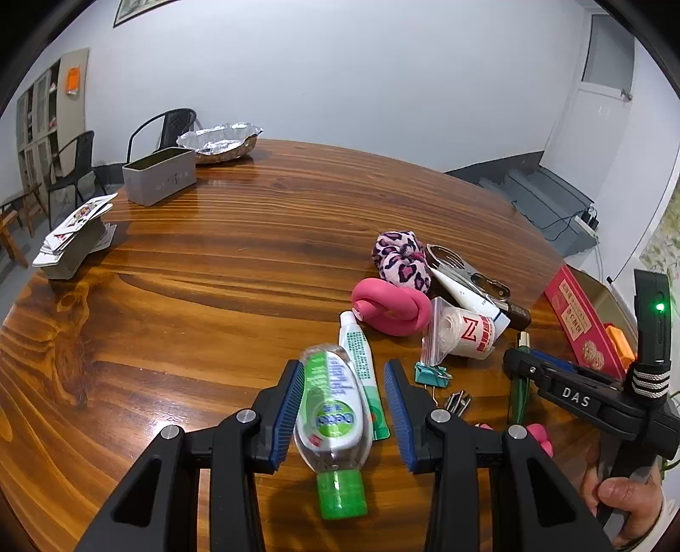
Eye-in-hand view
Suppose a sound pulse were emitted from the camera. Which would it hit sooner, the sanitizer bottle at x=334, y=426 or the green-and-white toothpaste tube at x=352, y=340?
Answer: The sanitizer bottle.
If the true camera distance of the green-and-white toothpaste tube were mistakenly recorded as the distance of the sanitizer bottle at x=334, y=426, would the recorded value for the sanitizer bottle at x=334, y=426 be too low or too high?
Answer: Too high.
